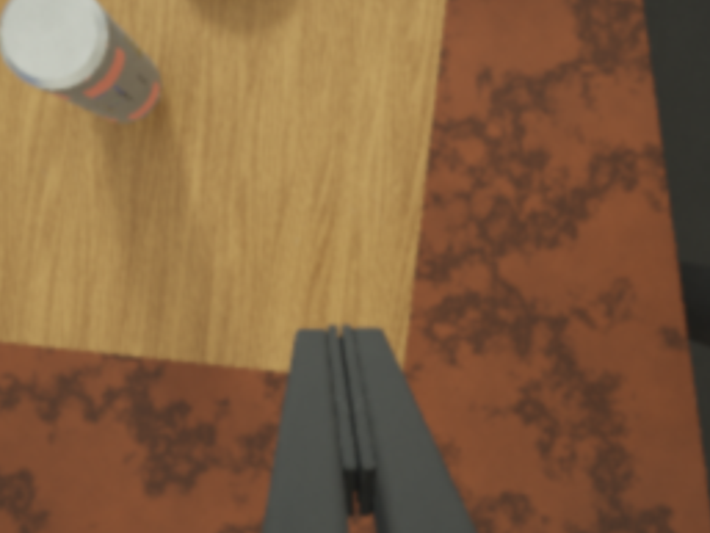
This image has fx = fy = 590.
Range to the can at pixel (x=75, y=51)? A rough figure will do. approx. 26 cm
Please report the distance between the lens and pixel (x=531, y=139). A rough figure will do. approx. 43 cm
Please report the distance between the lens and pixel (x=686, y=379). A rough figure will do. approx. 47 cm
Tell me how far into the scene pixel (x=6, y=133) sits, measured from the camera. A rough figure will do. approx. 38 cm
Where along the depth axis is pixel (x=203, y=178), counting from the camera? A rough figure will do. approx. 40 cm
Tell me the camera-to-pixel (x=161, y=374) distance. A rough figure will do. approx. 42 cm
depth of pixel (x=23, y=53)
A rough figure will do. approx. 26 cm
